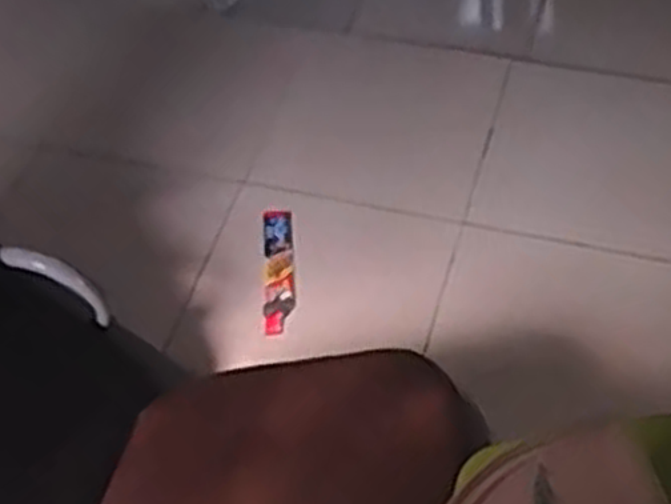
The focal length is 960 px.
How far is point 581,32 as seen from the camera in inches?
96.21

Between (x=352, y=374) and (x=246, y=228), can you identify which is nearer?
(x=352, y=374)

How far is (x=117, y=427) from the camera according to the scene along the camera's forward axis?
1.264 m

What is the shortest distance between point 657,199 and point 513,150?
0.839 ft

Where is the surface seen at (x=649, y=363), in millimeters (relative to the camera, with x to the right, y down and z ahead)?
(472, 168, 1422)

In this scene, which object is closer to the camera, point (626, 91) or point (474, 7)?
point (626, 91)

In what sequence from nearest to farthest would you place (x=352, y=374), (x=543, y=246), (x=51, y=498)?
1. (x=352, y=374)
2. (x=51, y=498)
3. (x=543, y=246)

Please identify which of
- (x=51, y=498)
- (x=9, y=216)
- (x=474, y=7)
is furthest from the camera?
(x=474, y=7)

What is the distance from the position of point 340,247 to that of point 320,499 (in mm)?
700

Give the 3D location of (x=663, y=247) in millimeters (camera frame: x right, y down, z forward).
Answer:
(523, -8, 1505)

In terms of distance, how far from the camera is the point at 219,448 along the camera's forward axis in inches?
40.21

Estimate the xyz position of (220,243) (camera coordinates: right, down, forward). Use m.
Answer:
(-0.190, -0.014, 1.618)

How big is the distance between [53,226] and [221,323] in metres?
0.411

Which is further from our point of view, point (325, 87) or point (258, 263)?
point (325, 87)

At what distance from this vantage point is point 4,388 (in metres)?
1.211

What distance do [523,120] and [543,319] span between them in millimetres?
374

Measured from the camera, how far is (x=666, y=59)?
2317 millimetres

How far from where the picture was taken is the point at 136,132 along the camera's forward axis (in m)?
1.740

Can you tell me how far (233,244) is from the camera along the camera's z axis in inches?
63.33

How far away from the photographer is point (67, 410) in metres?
1.243

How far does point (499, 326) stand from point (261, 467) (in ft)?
2.029

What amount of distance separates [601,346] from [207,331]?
0.609 meters

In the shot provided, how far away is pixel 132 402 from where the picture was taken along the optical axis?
1.288 m
